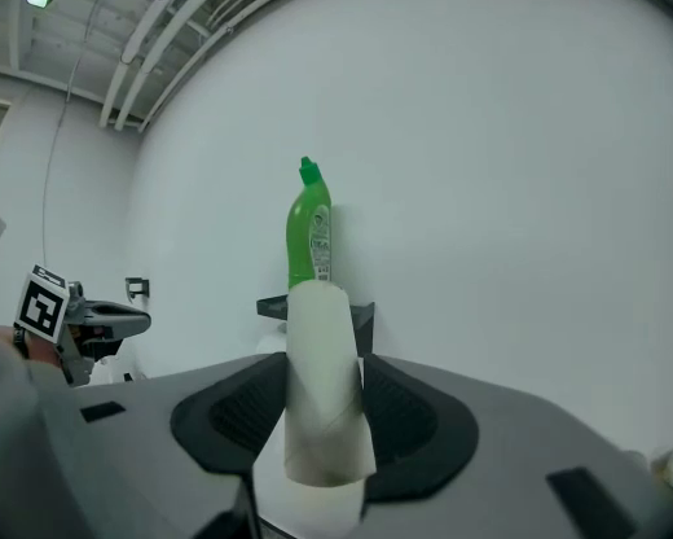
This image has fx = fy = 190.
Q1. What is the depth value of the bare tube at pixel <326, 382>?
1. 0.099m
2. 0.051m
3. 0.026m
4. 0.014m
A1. 1.

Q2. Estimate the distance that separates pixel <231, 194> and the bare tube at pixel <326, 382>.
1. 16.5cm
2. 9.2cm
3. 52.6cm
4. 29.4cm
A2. 3.

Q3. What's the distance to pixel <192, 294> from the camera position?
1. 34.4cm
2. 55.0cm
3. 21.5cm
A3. 2.

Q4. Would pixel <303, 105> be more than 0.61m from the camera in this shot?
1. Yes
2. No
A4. 2.

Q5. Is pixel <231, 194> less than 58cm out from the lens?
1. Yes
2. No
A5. 1.

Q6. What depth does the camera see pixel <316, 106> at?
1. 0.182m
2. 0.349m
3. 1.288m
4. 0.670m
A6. 2.

